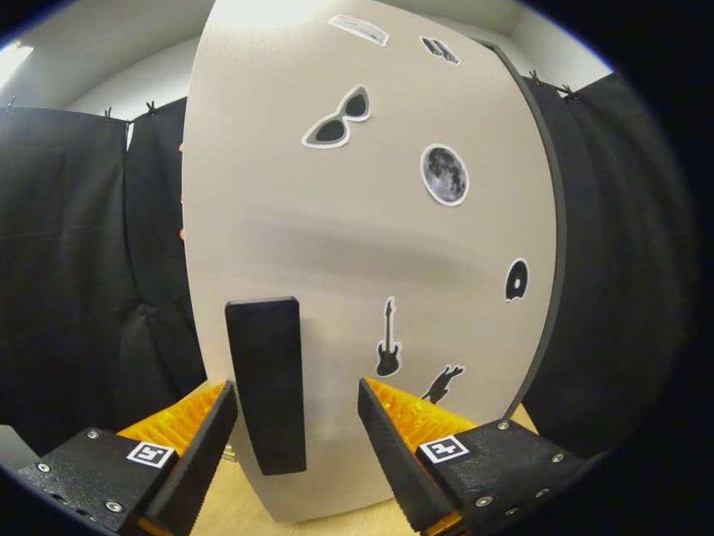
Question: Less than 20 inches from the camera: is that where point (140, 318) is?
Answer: no

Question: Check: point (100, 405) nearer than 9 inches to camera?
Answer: no

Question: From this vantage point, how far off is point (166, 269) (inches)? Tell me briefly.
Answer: 30.9 inches.

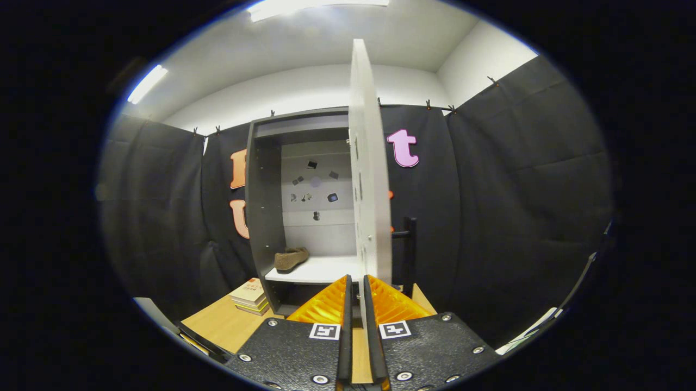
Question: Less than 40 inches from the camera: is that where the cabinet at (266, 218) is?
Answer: yes

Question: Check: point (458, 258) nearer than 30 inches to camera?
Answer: no

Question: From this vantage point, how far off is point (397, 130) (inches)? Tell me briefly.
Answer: 38.4 inches.

